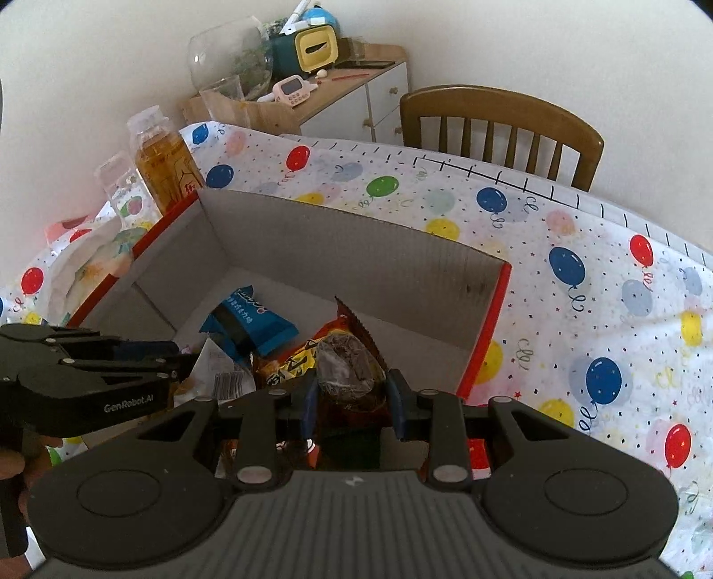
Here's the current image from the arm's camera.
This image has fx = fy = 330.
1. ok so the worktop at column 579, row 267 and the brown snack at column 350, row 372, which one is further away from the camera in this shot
The farther one is the worktop.
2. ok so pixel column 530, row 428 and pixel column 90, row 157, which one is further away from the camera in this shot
The farther one is pixel column 90, row 157.
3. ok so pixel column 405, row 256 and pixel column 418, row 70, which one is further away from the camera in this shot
The farther one is pixel column 418, row 70.
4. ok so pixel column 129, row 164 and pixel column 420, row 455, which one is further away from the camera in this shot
The farther one is pixel column 129, row 164.
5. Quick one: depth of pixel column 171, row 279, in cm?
Around 28.0 cm.
